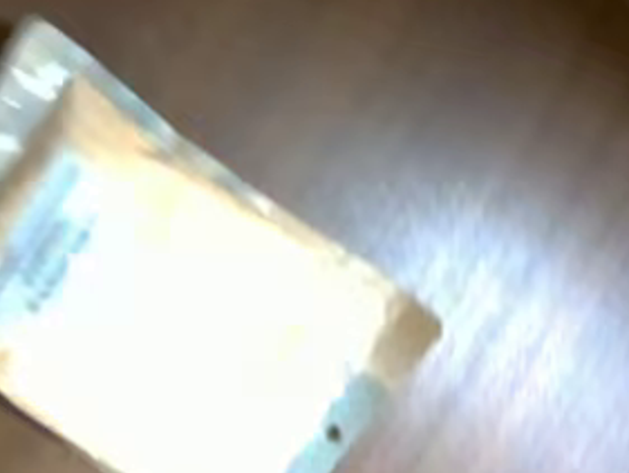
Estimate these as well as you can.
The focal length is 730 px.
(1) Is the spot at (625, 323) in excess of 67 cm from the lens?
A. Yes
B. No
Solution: B
